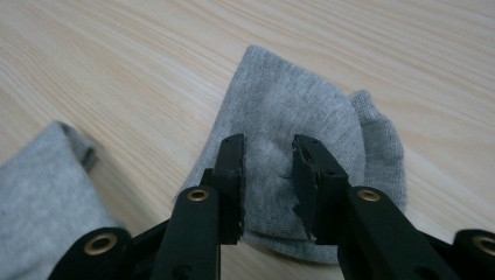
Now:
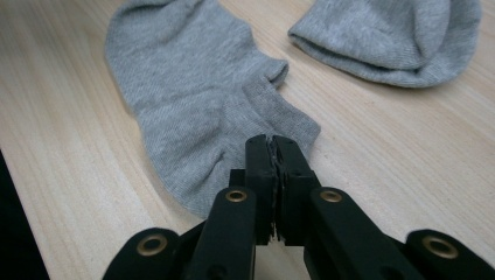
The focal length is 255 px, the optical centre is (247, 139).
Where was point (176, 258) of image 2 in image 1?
on the gripper
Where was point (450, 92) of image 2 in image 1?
hidden
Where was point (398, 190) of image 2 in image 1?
out of view
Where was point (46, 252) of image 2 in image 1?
out of view
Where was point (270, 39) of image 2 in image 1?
[119, 143]
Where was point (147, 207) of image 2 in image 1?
out of view
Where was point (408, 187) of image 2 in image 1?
out of view
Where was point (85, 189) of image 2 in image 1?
out of view
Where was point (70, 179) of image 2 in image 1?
out of view
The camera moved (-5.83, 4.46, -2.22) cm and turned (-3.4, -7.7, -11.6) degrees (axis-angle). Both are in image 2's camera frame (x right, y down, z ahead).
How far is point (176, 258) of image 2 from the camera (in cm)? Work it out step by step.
In image 1: it moves with the camera, so can't triangulate
Depth: about 5.3 cm
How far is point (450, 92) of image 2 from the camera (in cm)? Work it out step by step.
In image 1: hidden, so can't triangulate
Depth: about 13.3 cm
